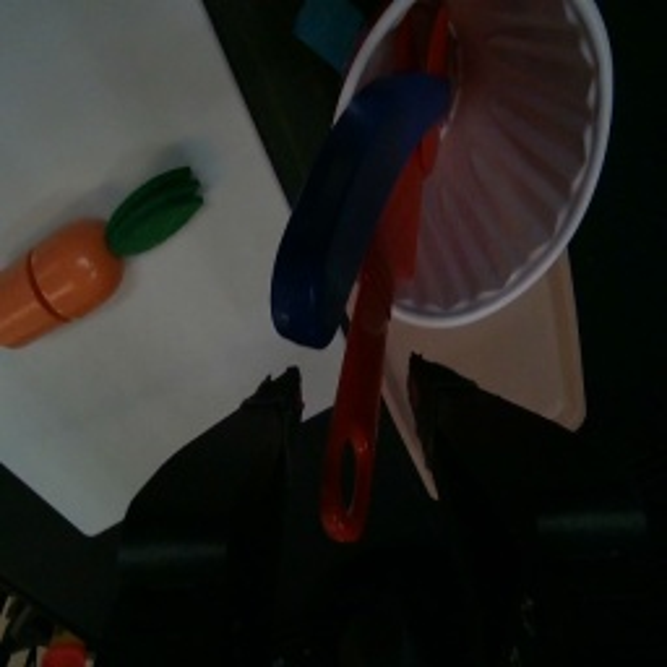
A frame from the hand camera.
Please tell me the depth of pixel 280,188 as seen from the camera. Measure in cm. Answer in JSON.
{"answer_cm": 23}
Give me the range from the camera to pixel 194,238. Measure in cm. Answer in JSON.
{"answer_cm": 24}
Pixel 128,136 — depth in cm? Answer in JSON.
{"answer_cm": 21}
